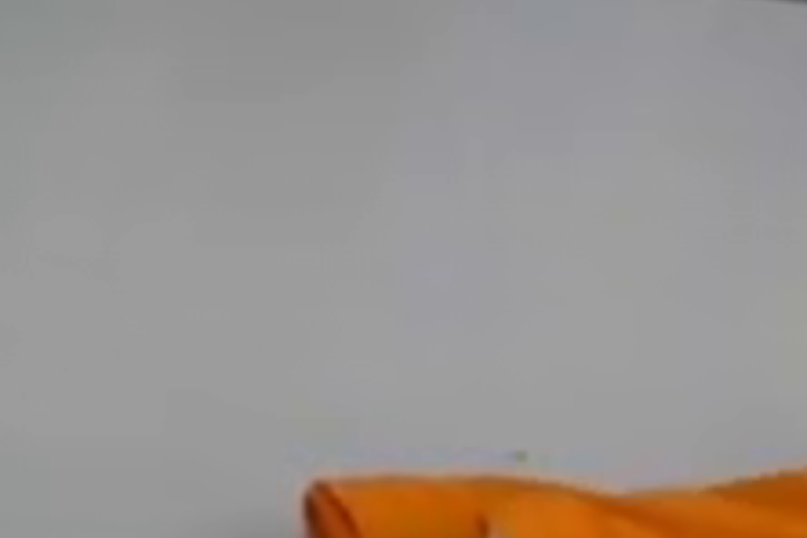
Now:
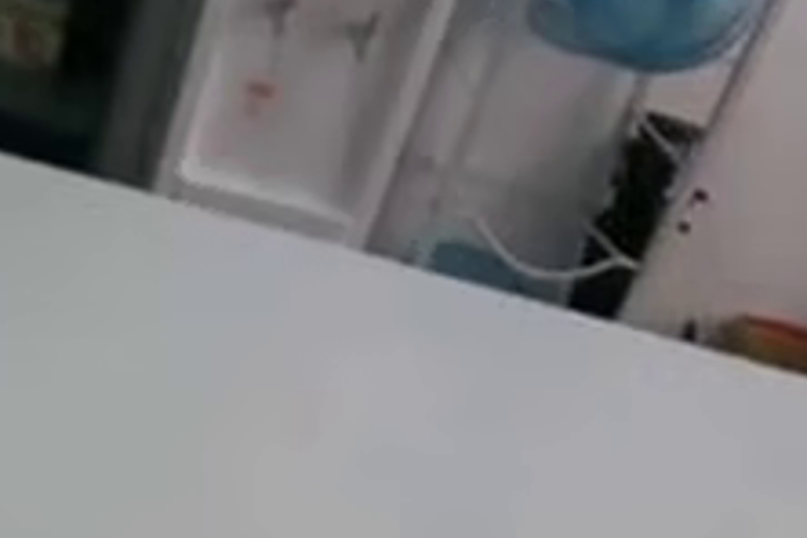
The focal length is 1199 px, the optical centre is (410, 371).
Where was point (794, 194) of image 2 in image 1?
out of view
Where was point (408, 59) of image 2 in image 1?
out of view
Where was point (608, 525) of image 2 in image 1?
out of view
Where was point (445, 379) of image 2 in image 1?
out of view
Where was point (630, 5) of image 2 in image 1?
out of view
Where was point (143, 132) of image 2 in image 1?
out of view
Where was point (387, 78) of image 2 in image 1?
out of view
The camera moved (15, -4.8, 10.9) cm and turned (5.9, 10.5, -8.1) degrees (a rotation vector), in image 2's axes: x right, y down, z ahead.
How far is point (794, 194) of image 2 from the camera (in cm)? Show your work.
In image 1: out of view, so can't triangulate
Estimated depth ~ 214.6 cm
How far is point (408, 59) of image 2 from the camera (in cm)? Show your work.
In image 1: out of view, so can't triangulate
Estimated depth ~ 151.6 cm
